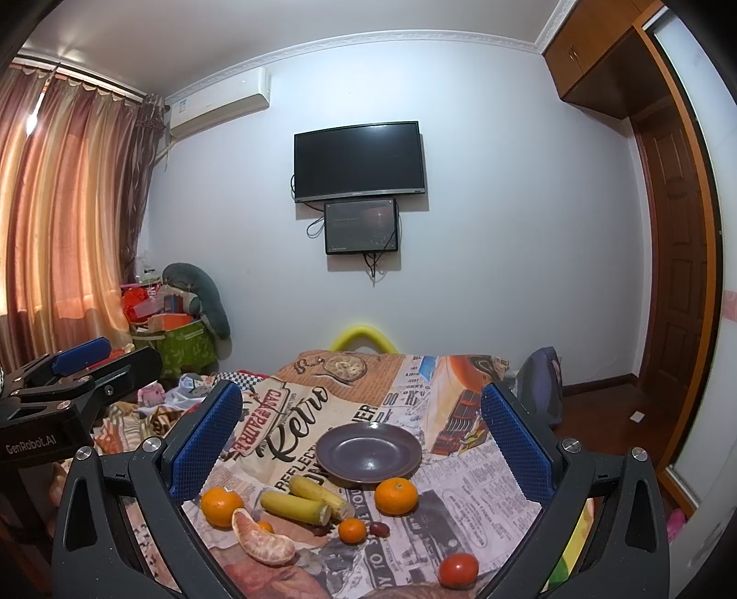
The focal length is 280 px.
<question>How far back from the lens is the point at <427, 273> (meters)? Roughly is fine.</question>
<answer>Approximately 1.5 m.</answer>
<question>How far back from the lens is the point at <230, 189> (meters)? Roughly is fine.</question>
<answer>Approximately 1.6 m.</answer>
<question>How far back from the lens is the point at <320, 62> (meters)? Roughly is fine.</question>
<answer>Approximately 1.4 m.</answer>
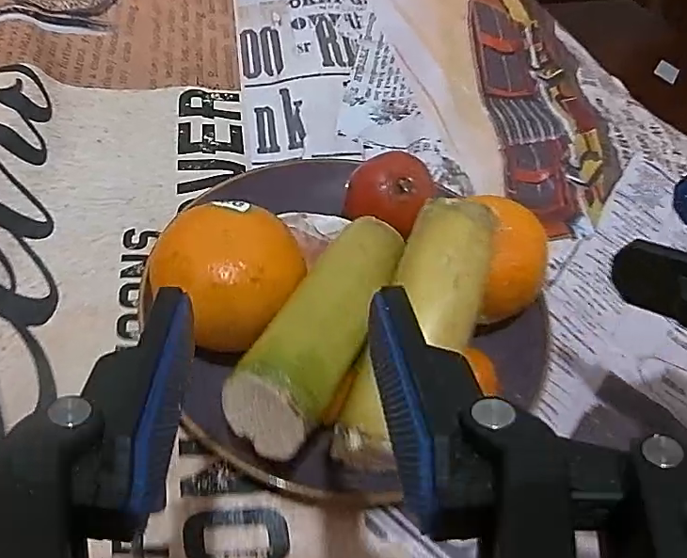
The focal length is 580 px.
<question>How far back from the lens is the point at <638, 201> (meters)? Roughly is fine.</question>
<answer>Approximately 0.4 m.</answer>
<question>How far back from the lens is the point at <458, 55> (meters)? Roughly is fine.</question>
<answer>Approximately 0.4 m.</answer>
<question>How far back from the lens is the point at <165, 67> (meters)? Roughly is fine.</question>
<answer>Approximately 0.4 m.</answer>
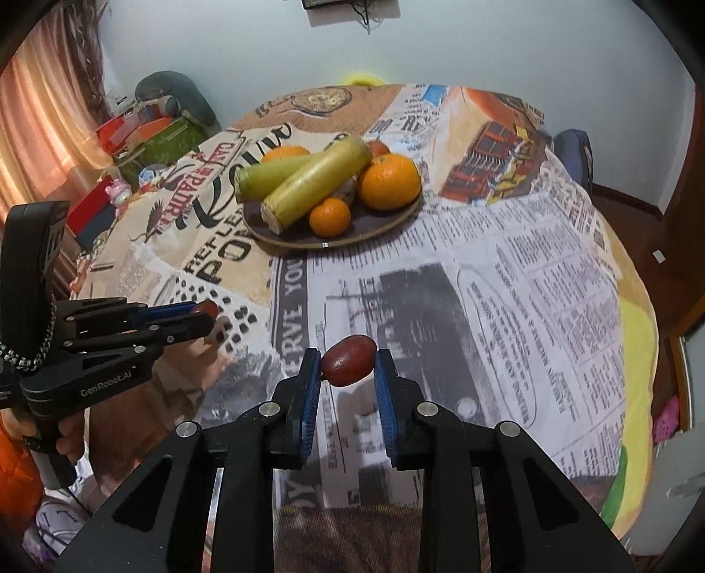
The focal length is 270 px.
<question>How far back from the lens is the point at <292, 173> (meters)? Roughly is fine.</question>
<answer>Approximately 0.2 m.</answer>
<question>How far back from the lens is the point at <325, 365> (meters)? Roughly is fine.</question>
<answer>Approximately 0.1 m.</answer>
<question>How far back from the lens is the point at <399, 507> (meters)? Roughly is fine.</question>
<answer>Approximately 0.1 m.</answer>
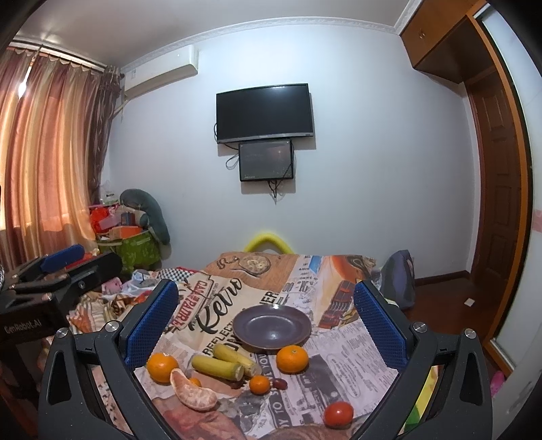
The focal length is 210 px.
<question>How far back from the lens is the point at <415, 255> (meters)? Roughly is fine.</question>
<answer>Approximately 1.5 m.</answer>
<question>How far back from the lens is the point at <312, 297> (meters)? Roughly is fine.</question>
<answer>Approximately 0.6 m.</answer>
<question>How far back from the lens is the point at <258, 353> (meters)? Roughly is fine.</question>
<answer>Approximately 0.4 m.</answer>
